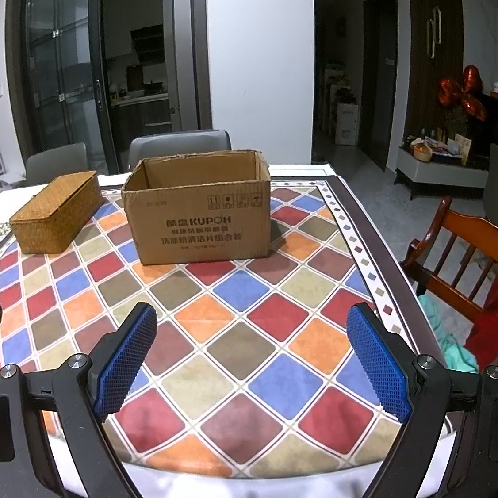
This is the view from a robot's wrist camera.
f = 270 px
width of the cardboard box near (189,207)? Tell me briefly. I'd say 22.5 cm.
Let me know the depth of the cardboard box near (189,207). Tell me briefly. Around 40.3 cm.
